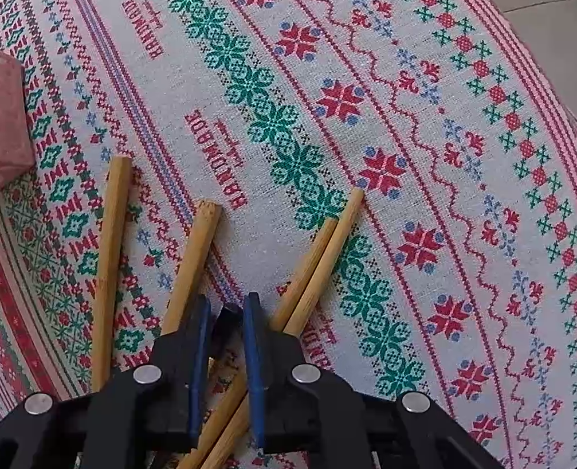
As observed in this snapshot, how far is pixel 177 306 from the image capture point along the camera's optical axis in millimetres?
121

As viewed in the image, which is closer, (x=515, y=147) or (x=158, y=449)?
(x=158, y=449)

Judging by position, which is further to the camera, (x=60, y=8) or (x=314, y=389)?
(x=60, y=8)

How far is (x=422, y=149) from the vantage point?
0.113 m

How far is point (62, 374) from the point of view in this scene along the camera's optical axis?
136mm

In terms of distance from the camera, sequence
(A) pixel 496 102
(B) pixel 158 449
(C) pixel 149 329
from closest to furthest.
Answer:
(B) pixel 158 449
(A) pixel 496 102
(C) pixel 149 329

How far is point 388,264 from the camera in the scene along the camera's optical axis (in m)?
0.117

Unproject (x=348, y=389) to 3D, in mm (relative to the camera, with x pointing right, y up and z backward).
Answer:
(15, -36, -76)

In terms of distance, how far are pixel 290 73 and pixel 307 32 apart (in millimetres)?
18

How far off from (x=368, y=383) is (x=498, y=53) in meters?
0.133

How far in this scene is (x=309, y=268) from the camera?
118mm

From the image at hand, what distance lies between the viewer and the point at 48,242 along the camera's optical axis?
0.436ft

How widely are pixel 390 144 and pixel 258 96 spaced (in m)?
0.050

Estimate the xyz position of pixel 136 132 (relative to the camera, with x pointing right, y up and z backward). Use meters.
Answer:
(-0.059, 0.040, -0.126)

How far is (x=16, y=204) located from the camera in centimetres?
13.5

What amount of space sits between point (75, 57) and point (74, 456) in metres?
0.161

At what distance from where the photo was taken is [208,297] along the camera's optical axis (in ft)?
0.411

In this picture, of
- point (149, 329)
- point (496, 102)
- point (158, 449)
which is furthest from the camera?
point (149, 329)

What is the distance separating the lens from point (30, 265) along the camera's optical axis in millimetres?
135

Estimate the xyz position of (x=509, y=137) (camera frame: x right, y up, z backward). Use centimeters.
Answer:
(8.3, 3.4, -10.8)

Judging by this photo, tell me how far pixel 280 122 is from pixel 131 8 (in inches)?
3.56

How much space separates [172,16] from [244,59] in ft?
0.134
